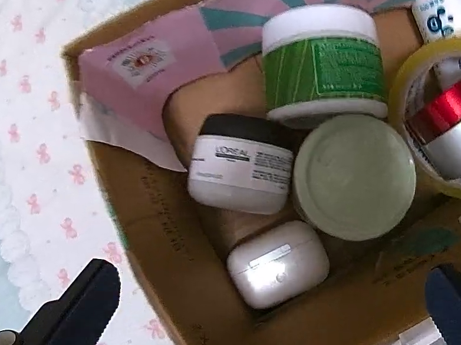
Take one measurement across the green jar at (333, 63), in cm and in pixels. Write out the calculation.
Actual size: about 5.8 cm
Edges: (262, 71), (381, 58)
Size in pixels = sqrt((381 - 262)^2 + (71 - 58)^2) = 120 px
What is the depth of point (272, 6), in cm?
16.3
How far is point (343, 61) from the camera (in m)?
0.157
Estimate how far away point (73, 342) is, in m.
0.074
